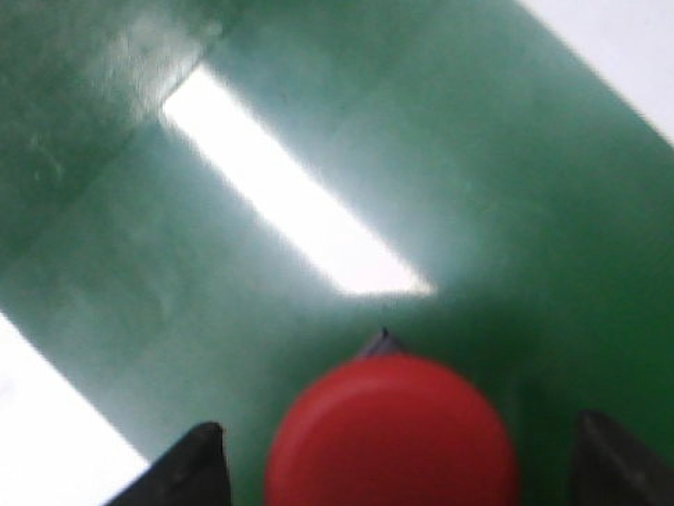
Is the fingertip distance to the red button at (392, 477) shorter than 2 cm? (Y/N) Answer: Y
